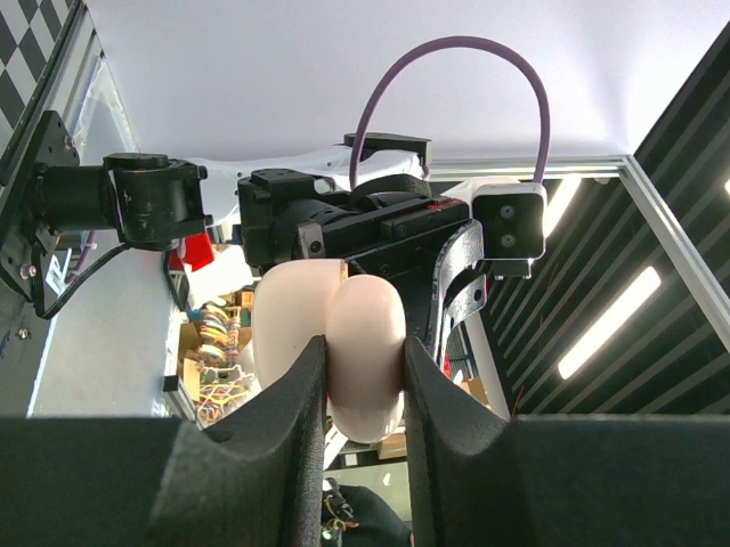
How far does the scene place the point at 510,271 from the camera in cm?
30.6

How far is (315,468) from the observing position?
0.10 metres

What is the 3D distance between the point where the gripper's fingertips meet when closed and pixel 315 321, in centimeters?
1.9

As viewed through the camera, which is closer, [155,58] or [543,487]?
[543,487]

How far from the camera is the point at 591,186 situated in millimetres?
3367

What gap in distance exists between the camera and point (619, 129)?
3.064 ft

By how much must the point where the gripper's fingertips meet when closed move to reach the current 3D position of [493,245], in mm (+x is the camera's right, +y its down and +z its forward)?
(78, -38, 154)

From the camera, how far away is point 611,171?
99.3 cm

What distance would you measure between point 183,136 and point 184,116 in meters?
0.04

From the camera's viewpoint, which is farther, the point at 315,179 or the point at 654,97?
the point at 654,97

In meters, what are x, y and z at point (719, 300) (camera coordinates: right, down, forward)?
(0.610, 0.046, 0.822)

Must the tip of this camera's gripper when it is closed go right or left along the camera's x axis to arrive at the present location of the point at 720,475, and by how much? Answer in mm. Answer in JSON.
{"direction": "right", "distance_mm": 22}

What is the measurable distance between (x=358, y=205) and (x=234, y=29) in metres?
0.47

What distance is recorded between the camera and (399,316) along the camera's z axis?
141 mm

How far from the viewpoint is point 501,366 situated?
452.0cm

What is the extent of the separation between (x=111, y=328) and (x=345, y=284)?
0.60 metres

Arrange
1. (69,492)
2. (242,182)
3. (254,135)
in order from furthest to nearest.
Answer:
1. (254,135)
2. (242,182)
3. (69,492)

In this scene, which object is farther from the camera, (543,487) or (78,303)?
(78,303)

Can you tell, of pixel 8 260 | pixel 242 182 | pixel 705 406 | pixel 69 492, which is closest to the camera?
pixel 69 492

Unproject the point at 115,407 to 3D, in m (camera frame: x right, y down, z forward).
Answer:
(-0.322, 0.173, 0.634)

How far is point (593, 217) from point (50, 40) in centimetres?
349.4

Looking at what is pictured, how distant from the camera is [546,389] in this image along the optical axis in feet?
13.56

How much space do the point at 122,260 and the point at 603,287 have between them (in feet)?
10.93

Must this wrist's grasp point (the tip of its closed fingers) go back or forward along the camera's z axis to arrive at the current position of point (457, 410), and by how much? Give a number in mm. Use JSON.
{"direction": "back", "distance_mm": 62}

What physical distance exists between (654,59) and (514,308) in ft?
12.13

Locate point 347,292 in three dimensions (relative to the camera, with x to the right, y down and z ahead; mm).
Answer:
(-5, 5, 139)

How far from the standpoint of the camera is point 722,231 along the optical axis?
2320mm
